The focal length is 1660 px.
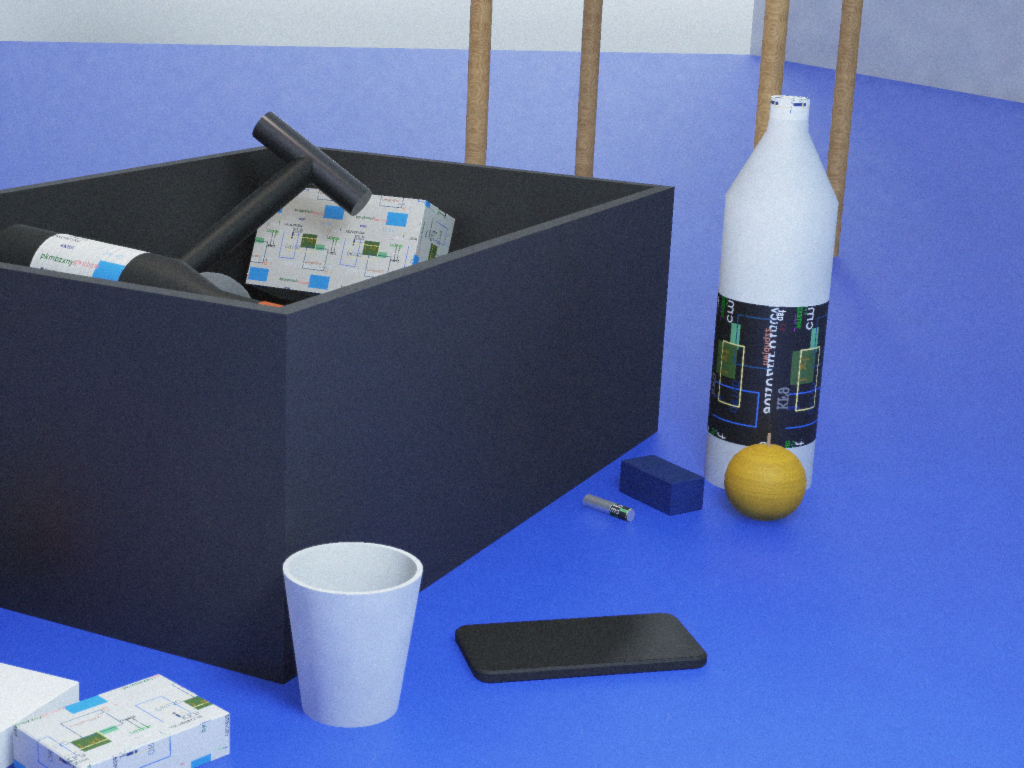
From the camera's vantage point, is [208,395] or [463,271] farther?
[463,271]

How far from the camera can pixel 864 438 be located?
149.2cm

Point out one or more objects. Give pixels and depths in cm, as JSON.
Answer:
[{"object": "phone", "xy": [578, 647], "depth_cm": 101.0}, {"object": "box", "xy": [343, 243], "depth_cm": 146.5}]

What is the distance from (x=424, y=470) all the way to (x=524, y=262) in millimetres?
181

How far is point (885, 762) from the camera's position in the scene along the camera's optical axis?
903 mm

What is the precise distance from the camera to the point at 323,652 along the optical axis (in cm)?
89.8

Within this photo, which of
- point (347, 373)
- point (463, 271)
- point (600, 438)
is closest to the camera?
point (347, 373)

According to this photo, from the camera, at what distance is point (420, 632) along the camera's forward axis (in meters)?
1.041

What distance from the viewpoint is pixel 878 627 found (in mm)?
1081

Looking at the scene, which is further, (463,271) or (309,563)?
(463,271)

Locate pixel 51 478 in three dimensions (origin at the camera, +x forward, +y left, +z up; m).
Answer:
(1.006, 0.279, -0.057)

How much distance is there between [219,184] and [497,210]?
0.820ft

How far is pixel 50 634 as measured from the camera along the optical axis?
1014mm

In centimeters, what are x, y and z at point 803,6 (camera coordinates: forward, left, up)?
(597.6, -104.9, 135.9)

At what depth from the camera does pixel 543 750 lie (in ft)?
2.948

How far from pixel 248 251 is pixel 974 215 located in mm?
1599

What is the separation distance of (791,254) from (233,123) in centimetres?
244.6

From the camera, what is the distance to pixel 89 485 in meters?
0.993
